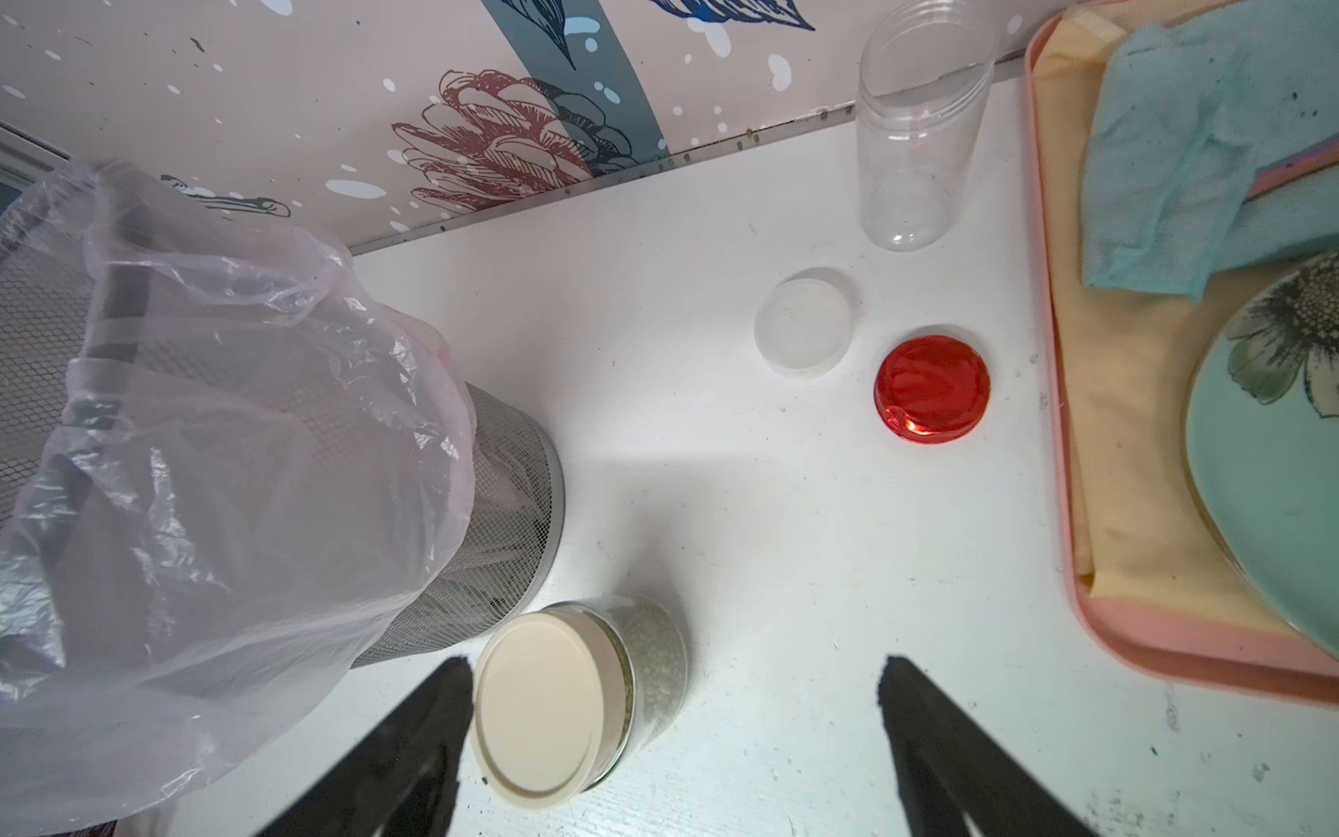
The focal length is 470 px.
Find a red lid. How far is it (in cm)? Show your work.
Location: (933, 388)
Endpoints: (932, 335), (932, 443)
Size in pixels = 443 - 335 = 108 px
True size ≈ 6.4 cm
Distance = focal length × true size / size in pixels = 470 × 6.4 / 108 = 27.9 cm
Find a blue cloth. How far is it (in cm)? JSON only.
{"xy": [1195, 146], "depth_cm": 26.0}
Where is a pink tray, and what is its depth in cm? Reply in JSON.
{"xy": [1058, 435], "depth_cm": 26.0}
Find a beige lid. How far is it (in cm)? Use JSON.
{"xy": [550, 703], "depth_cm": 22.4}
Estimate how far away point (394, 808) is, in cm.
7.2
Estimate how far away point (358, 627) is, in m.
0.203
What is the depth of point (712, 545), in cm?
33.0
